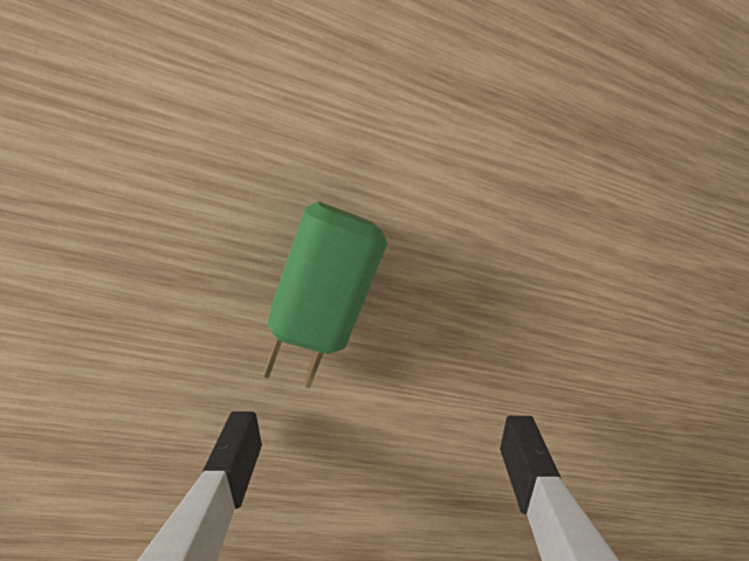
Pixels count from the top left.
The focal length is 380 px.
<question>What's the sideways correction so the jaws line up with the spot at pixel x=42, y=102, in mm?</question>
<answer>left 87 mm</answer>
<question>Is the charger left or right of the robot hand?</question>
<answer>left</answer>
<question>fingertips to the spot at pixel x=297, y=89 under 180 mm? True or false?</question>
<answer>true</answer>
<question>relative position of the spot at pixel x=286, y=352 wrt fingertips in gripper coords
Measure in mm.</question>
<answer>left 32 mm / up 20 mm / forward 14 mm</answer>
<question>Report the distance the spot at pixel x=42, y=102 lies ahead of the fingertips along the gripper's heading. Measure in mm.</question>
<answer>roughly 16 mm</answer>
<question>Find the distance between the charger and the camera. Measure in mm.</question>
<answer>roughly 96 mm</answer>
